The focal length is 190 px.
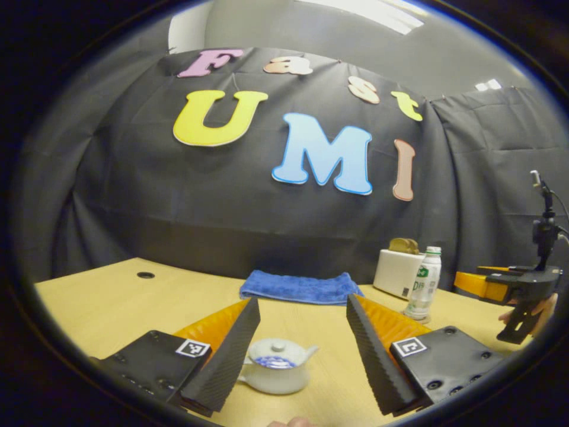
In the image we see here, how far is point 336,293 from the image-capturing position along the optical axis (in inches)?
18.81

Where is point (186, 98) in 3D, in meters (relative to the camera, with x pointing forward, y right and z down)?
(0.617, -0.452, -0.590)

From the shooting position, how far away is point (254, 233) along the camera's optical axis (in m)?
0.612

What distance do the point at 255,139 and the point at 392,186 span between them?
1.918 ft

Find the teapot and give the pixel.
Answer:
[277, 373]

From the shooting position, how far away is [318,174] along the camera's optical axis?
64.7cm

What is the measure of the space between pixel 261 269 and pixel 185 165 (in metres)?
0.501

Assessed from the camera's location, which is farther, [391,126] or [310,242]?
[391,126]

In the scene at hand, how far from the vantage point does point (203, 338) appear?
7.5cm

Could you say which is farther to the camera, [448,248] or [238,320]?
[448,248]

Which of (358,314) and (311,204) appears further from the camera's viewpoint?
(311,204)

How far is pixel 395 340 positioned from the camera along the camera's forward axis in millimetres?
63

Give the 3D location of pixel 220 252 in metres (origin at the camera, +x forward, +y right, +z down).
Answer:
(0.600, -0.219, 0.148)

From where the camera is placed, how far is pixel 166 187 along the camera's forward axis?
0.588m

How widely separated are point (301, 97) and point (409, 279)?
0.901m

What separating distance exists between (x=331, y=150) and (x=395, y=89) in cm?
79.1

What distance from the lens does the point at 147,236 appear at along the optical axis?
0.574 meters

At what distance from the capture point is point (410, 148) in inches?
28.40
